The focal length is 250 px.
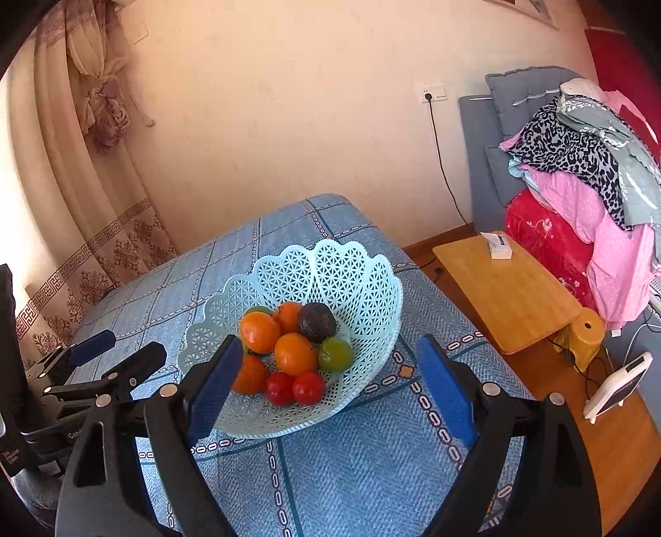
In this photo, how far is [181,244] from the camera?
47.36 inches

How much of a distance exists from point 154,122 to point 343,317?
1.29 m

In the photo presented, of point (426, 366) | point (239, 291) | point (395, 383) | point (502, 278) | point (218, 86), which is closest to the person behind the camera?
point (426, 366)

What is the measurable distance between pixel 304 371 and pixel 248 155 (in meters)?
1.12

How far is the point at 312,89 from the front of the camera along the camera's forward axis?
37.39 inches

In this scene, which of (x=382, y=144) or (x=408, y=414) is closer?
(x=408, y=414)

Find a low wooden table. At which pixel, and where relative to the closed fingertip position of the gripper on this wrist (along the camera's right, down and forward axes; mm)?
(509, 289), offset (631, 27, 592)

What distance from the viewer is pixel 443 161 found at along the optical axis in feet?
4.00

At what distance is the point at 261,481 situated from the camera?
0.14 m

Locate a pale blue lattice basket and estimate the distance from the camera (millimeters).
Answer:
(364, 268), 246 millimeters

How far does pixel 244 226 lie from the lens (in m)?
0.61

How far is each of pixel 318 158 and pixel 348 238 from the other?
0.89m

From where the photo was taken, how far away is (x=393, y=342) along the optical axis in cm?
14.6

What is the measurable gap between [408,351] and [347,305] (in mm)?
80

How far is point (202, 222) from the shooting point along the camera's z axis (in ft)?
3.84

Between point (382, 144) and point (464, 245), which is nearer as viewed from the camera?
point (464, 245)

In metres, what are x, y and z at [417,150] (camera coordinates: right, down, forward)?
(0.472, -0.632, 1.173)

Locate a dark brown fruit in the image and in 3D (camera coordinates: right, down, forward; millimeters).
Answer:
[317,321], at (-9, 44, 217)

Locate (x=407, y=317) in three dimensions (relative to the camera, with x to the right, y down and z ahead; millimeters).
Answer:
(77, 45, 237)

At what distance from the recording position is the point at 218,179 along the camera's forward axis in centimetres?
108.5
